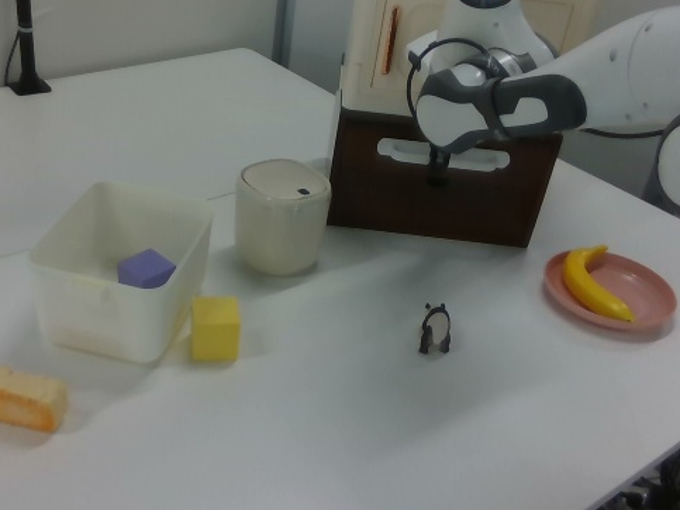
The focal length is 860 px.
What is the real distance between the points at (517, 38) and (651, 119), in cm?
24.8
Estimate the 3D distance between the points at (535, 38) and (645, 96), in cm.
26.0
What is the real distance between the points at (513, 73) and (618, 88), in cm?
20.3
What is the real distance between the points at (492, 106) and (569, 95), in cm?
10.2
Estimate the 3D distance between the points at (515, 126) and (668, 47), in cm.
18.8
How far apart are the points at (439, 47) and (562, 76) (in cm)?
27.0
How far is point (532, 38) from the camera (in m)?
1.014
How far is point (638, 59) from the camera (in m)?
0.779
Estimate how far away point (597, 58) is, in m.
0.822
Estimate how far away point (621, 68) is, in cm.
79.9
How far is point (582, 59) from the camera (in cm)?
83.5
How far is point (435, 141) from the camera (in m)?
1.032
